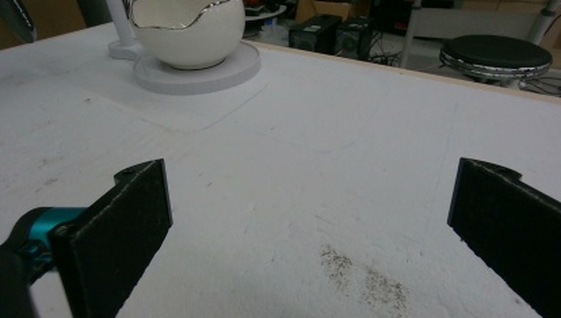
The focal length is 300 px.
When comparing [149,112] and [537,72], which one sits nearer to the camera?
[149,112]

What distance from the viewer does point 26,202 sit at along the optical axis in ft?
0.685

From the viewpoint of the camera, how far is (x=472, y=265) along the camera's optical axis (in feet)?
0.538

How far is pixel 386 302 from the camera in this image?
149 millimetres

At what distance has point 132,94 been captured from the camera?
34.7cm

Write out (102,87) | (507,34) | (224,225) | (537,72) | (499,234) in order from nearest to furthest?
(499,234) < (224,225) < (102,87) < (537,72) < (507,34)

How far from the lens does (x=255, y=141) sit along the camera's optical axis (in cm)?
26.3

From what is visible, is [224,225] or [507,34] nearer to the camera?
[224,225]

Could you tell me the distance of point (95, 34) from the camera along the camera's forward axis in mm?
562

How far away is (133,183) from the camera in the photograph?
7.4 centimetres

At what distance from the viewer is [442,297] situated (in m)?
0.151

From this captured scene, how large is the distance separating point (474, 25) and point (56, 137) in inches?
77.70

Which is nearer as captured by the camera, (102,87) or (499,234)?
(499,234)

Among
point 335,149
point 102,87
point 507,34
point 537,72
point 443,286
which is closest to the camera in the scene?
point 443,286

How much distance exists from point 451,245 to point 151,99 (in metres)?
0.320

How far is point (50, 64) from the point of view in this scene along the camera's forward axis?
43.6 cm

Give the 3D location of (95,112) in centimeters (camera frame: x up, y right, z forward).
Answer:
(5.0, -20.0, 31.3)

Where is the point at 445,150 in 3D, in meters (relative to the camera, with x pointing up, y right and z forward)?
(0.007, 0.138, 0.248)

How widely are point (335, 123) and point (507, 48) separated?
111.3 centimetres

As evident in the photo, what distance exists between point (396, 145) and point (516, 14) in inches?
73.63

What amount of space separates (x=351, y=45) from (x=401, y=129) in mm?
1540

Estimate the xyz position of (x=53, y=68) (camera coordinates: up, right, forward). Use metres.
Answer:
(0.133, -0.332, 0.422)

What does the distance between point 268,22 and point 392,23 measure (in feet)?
3.816
